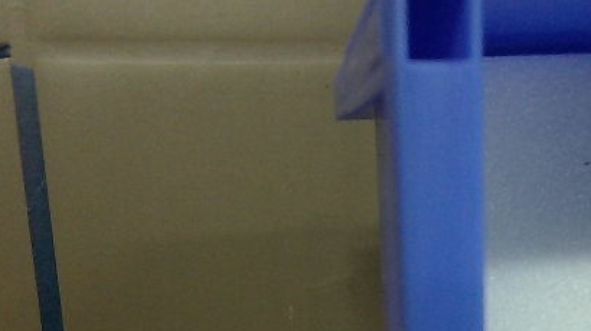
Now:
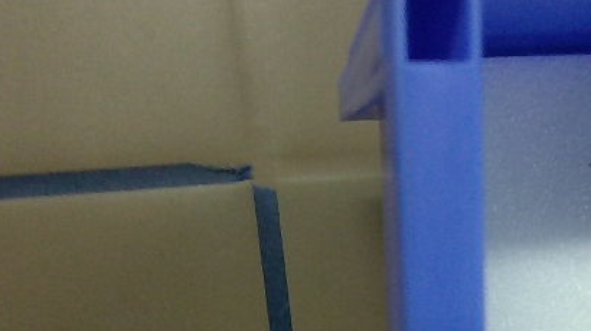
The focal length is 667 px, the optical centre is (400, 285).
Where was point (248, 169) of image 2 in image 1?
[6, 47]
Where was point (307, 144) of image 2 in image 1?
[65, 28]
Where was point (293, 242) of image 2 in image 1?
[50, 123]
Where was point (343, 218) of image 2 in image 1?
[101, 102]
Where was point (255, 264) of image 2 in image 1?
[12, 142]
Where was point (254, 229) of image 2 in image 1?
[10, 107]
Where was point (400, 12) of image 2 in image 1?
moved
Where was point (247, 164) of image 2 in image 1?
[4, 42]
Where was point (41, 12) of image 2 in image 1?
out of view
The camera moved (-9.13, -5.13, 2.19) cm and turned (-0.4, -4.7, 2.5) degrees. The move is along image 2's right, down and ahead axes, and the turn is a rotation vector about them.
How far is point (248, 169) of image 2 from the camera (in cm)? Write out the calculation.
In image 1: (6, 47)
Lens distortion: small
Corrected for the turn = (6, 47) rotated by (0.4, 4.7, -2.5) degrees = (66, 68)
Shift in x = 66 - 248 = -182 px
Pixels from centre = 66 - 400 = -334 px
Depth = (focal length * move right - pixels from centre * move ahead) / shift = (667 * (-9.13) - (-334) * 2.19) / (-182) = (-6089.71 - (-731.46)) / (-182) = -5358.25 / (-182) = 29.4 cm
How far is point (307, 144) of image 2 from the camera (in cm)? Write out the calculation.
In image 1: (65, 28)
Lens distortion: small
Corrected for the turn = (65, 28) rotated by (0.4, 4.7, -2.5) degrees = (120, 45)
Shift in x = 120 - 307 = -187 px
Pixels from centre = 120 - 400 = -280 px
Depth = (focal length * move right - pixels from centre * move ahead) / shift = (667 * (-9.13) - (-280) * 2.19) / (-187) = (-6089.71 - (-613.2)) / (-187) = -5476.51 / (-187) = 29.3 cm
